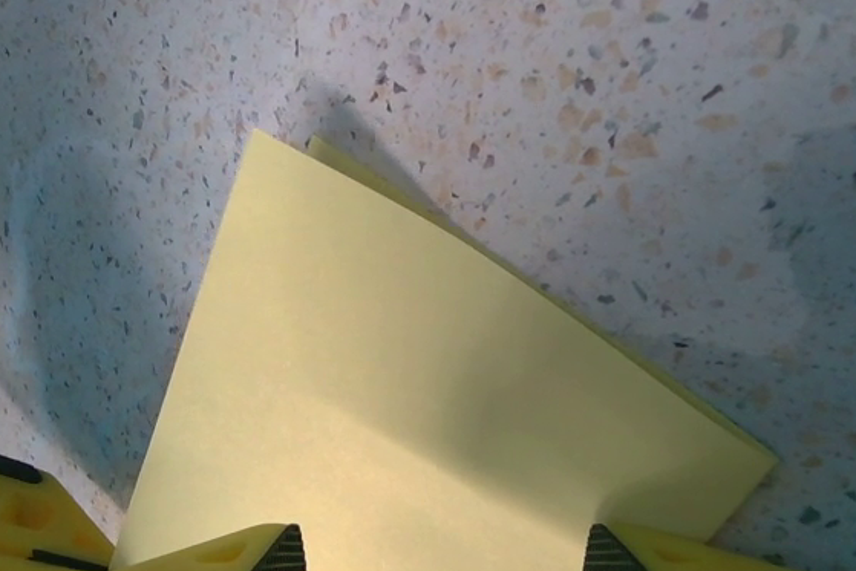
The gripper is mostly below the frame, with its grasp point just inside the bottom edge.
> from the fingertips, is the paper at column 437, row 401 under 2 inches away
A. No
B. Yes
B. Yes
